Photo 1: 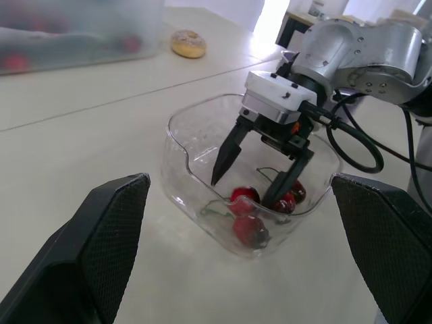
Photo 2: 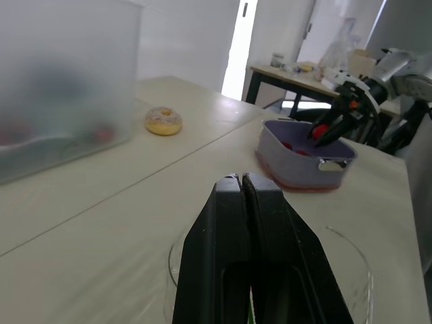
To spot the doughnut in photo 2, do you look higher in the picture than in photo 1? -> no
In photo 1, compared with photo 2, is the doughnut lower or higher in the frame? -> higher
